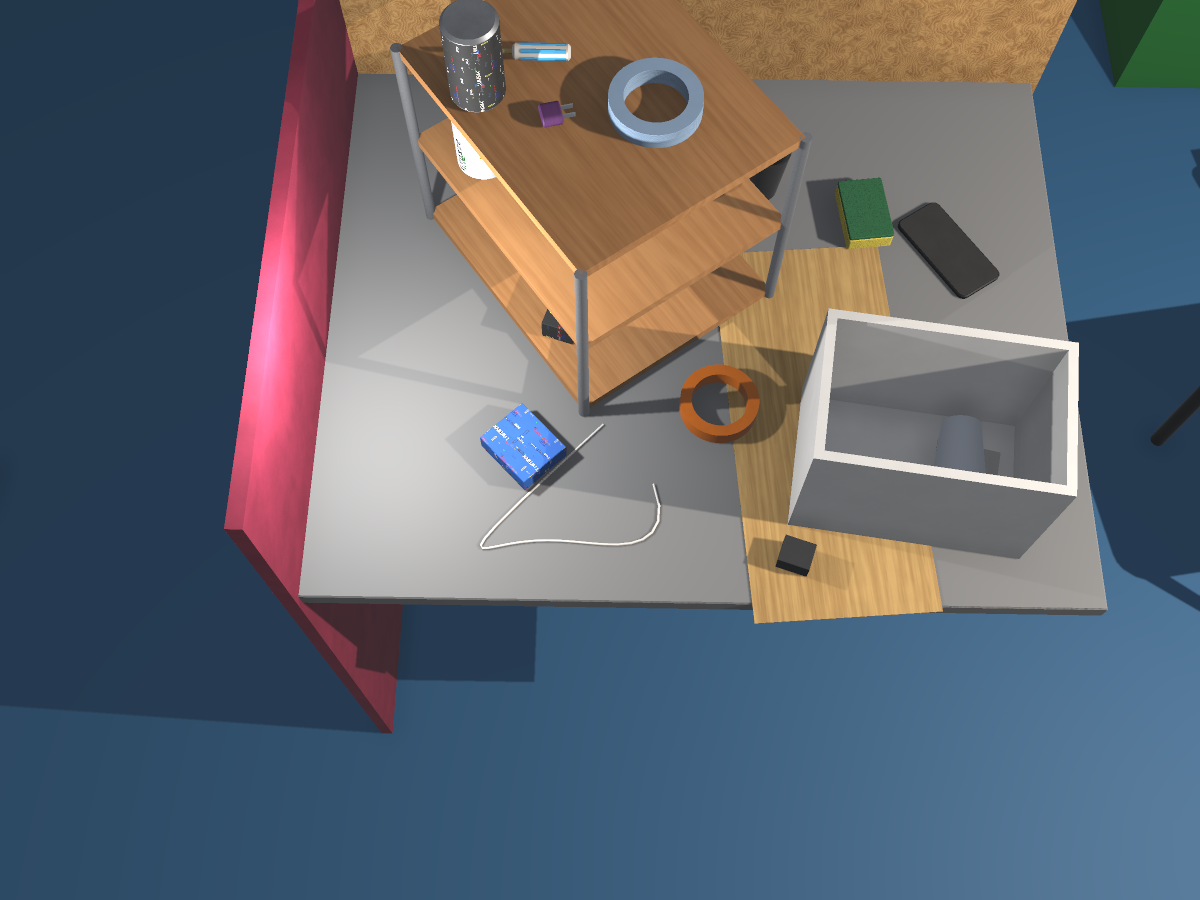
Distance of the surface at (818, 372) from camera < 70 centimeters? no
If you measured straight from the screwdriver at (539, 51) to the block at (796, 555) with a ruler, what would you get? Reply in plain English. 69 centimeters
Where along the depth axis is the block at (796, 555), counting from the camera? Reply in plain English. Its depth is about 164 centimeters.
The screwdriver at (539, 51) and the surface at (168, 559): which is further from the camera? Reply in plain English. My answer is the surface at (168, 559).
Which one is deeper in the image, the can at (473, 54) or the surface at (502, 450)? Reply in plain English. I think the surface at (502, 450).
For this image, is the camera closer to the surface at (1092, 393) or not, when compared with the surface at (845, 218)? no
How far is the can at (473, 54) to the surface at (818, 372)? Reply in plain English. Roughly 55 centimeters in a straight line.
